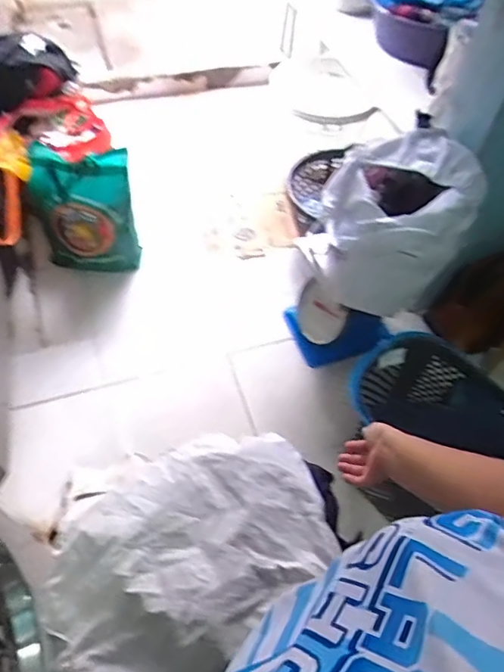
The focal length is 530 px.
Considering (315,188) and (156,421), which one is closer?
(156,421)

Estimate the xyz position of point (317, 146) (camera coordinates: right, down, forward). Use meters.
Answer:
(0.272, -0.786, 2.216)

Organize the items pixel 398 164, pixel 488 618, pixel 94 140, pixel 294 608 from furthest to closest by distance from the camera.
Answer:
pixel 94 140, pixel 398 164, pixel 294 608, pixel 488 618

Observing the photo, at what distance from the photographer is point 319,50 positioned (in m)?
2.109

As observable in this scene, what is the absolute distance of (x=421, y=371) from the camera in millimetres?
1320

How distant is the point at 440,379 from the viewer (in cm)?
133.2

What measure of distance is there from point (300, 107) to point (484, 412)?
1.397 metres

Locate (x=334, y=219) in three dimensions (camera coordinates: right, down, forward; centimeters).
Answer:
(22.6, -32.2, 147.3)

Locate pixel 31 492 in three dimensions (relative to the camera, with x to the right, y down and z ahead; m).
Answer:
(-0.603, 0.427, 1.461)

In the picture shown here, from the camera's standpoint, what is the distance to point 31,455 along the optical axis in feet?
4.875

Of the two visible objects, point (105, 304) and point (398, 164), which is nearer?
point (398, 164)

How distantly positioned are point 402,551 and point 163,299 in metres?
1.620

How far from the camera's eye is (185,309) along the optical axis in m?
1.849

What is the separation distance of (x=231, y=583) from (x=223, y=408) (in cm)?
92.6

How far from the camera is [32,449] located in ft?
4.889

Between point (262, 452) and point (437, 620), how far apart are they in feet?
2.421

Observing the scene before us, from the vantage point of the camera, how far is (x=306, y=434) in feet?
5.343

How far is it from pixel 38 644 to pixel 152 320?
108.8cm

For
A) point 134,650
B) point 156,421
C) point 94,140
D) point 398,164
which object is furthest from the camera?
point 94,140

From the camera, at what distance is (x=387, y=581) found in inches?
12.31

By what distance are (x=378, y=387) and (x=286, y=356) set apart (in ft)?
1.473

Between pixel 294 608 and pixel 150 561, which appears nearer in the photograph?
pixel 294 608

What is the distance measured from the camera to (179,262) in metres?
1.946
